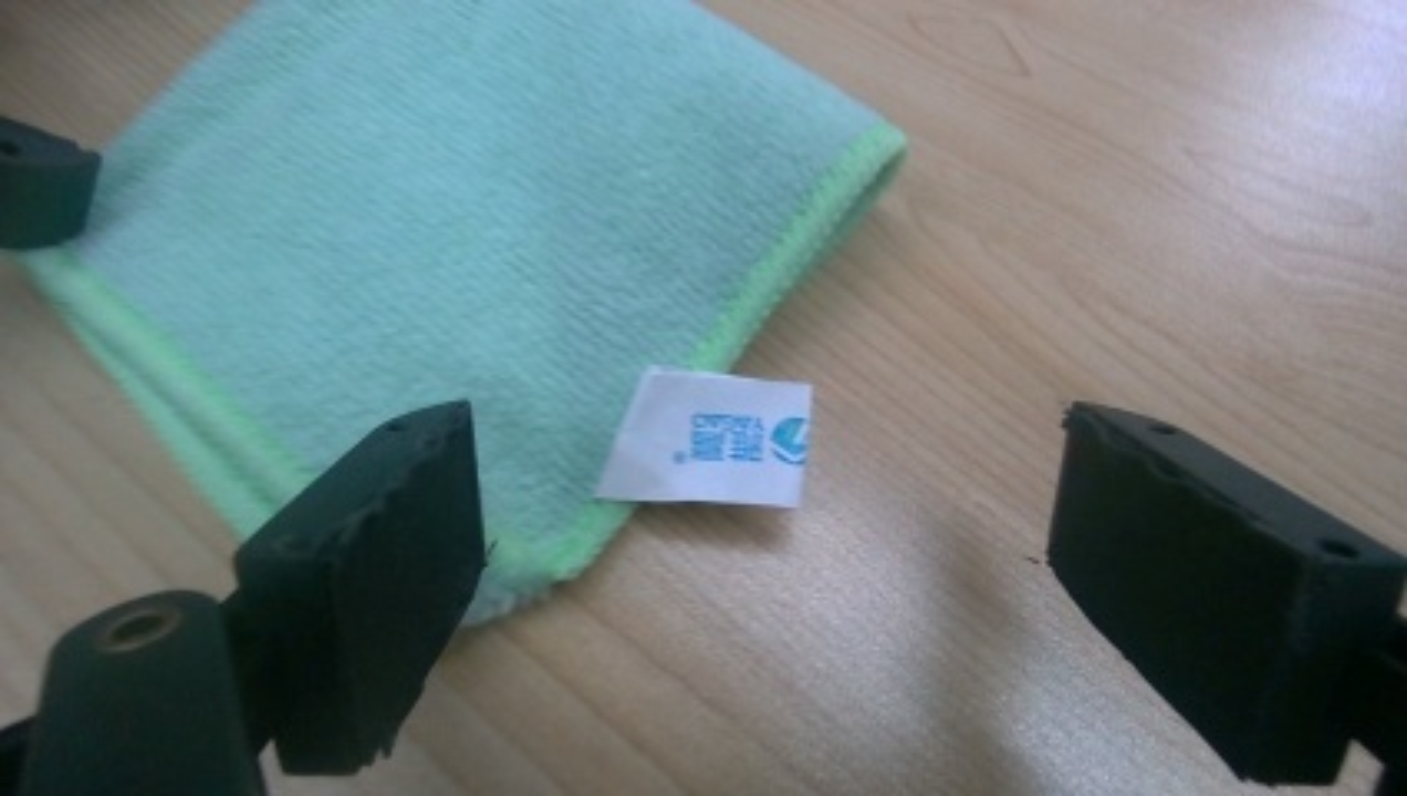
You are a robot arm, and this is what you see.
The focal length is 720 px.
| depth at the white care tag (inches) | 4 |
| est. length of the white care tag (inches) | 1 |
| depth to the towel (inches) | 5 |
